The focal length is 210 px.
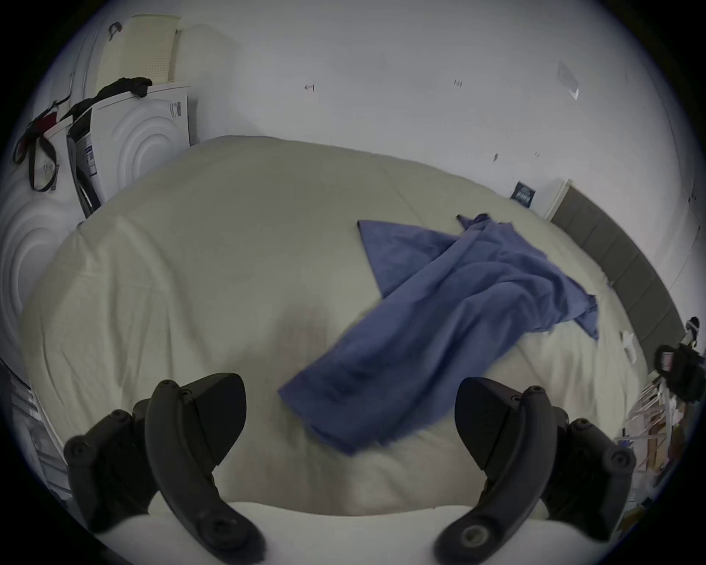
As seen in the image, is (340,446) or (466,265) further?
(466,265)

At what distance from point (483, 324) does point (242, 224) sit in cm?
33.6

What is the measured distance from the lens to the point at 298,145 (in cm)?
67.5

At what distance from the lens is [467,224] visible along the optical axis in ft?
1.253

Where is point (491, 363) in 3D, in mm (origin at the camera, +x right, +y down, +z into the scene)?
(148, 86, 181)

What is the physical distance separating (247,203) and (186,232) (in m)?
0.114

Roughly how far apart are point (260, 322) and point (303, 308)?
0.043 meters

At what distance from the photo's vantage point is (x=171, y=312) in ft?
0.514

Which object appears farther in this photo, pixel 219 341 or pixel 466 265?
pixel 466 265

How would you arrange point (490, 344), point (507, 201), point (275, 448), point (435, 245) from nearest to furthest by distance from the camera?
point (275, 448), point (490, 344), point (435, 245), point (507, 201)

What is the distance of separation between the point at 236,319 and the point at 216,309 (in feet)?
0.083

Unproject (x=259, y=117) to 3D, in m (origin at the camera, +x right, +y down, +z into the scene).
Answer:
(-0.450, -0.794, 0.723)

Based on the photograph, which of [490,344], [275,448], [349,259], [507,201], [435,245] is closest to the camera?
[275,448]

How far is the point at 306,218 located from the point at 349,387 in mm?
244

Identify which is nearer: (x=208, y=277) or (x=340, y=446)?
(x=340, y=446)

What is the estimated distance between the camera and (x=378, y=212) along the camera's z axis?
355 mm

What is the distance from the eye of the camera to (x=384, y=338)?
7.04 inches

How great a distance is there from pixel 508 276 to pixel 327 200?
1.053 feet

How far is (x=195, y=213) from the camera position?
10.58 inches

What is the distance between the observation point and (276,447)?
0.110 meters

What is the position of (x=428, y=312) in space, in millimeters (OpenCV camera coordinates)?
(79, 31, 207)

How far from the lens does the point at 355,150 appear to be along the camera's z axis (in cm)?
73.8

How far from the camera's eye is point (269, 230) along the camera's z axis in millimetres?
267
